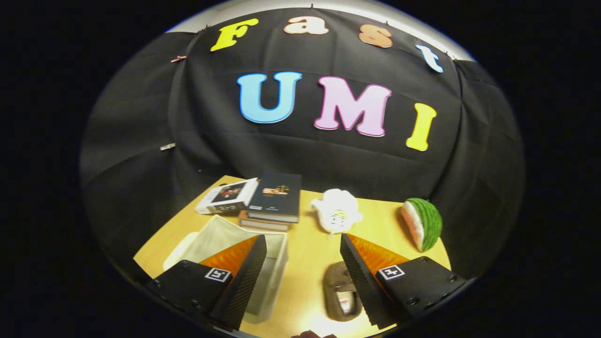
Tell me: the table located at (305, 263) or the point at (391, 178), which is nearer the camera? The table located at (305, 263) is nearer.
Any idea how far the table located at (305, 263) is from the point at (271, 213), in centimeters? Roughly 20.0 cm in a straight line.
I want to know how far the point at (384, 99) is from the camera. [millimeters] 598 mm, roughly.
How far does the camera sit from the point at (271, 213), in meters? It's about 0.426 m away.
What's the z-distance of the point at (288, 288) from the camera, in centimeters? The point at (288, 288) sits about 29.3 cm away.
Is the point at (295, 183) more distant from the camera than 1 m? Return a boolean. False
